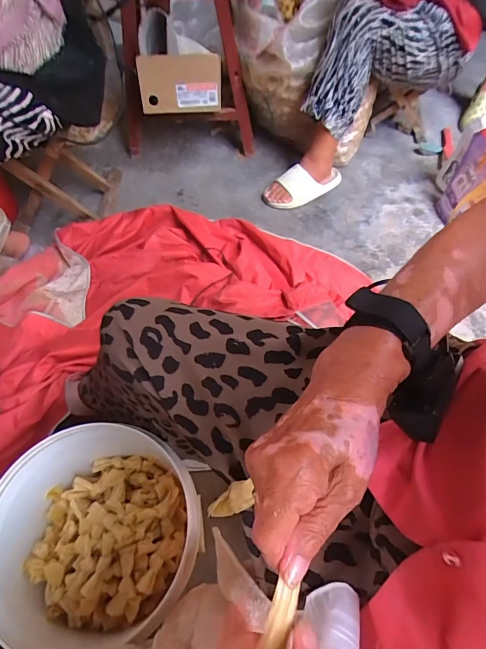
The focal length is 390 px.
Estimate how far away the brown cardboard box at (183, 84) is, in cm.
101.3
